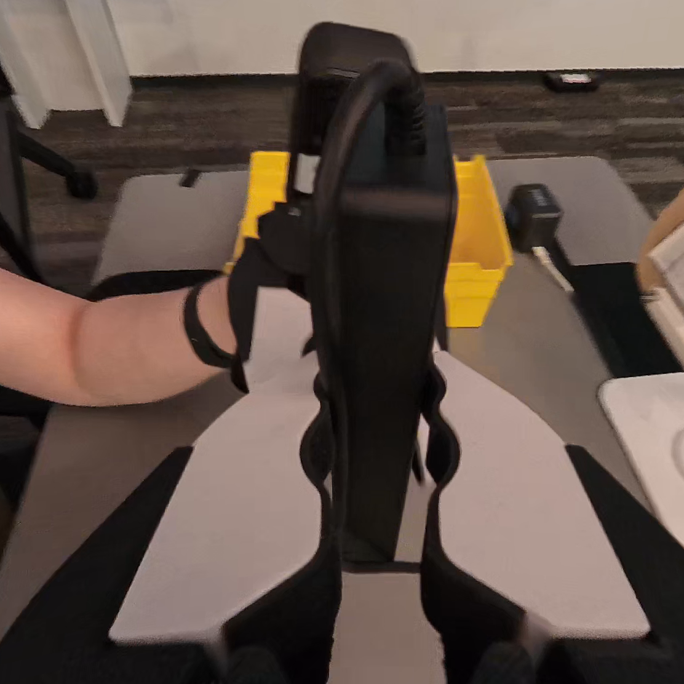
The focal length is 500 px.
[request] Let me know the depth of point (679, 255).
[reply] 0.387 meters
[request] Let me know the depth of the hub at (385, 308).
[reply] 0.102 meters
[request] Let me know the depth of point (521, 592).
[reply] 0.063 meters
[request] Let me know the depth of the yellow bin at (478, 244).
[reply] 0.591 meters
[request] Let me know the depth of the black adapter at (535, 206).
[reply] 0.622 meters
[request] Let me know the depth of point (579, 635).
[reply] 0.057 meters
